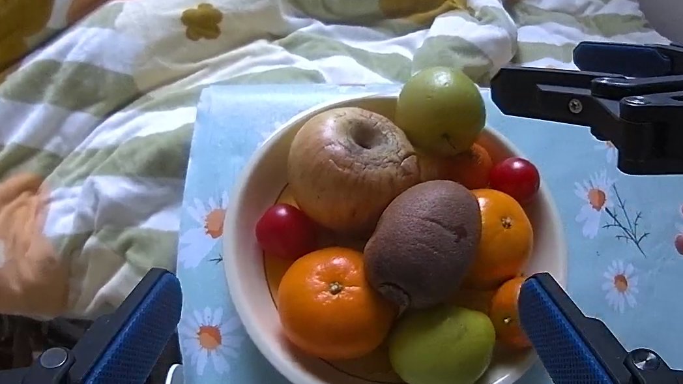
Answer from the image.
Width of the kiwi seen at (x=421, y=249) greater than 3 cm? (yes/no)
yes
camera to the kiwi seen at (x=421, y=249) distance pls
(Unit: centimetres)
Roughly 16.3 cm.
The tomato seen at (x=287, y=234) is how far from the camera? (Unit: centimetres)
Roughly 20.9 cm.
